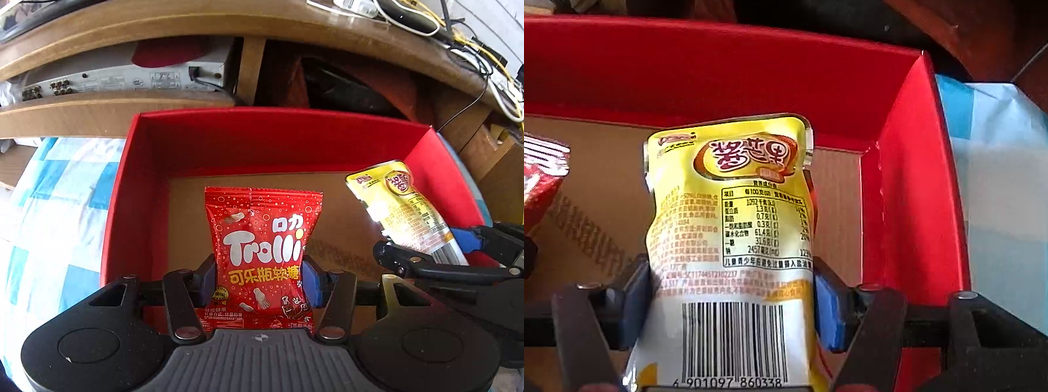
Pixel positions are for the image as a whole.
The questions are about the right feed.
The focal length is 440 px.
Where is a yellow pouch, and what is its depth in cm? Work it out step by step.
Location: (729, 226)
Edge pixels: (646, 251), (812, 251)
Size in pixels = 812 − 646 = 166 px
Real size ≈ 4.9 cm
Depth = focal length × real size ÷ size in pixels = 440 × 4.9 ÷ 166 = 13.0 cm
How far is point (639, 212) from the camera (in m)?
0.21
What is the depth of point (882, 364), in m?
0.06
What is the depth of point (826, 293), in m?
0.11
